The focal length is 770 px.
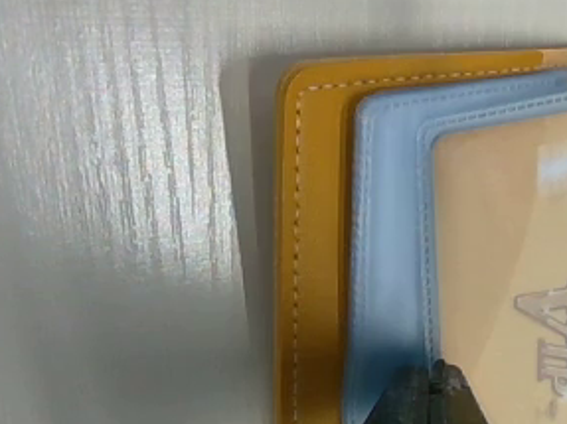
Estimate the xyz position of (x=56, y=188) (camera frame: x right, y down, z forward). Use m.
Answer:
(-0.030, -0.003, 0.112)

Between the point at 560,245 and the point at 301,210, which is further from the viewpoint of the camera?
the point at 560,245

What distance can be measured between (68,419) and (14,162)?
1.50 inches

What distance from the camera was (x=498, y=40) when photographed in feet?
0.47

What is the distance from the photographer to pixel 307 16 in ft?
0.41

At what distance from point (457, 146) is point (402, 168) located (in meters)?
0.01

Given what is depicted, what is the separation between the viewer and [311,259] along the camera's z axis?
0.13 metres

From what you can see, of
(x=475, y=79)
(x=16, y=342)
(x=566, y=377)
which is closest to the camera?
(x=16, y=342)

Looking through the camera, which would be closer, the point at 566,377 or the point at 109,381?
the point at 109,381

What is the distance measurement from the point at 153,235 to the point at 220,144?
17mm

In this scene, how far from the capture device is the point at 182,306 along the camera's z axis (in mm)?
124

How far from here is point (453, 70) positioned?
13.4 cm

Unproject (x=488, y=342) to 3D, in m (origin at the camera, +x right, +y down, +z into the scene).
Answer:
(0.040, 0.025, 0.145)

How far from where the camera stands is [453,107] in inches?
5.15

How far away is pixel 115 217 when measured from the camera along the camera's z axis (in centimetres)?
11.6

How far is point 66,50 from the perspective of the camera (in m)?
0.11

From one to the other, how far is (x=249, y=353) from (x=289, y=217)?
24mm

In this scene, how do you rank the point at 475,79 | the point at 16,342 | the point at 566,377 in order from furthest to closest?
the point at 566,377
the point at 475,79
the point at 16,342

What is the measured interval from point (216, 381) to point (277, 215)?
0.096 feet

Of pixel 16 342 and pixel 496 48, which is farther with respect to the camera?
pixel 496 48

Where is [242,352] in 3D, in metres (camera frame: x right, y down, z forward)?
(-0.007, 0.023, 0.131)

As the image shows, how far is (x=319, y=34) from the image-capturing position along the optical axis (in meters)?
0.13
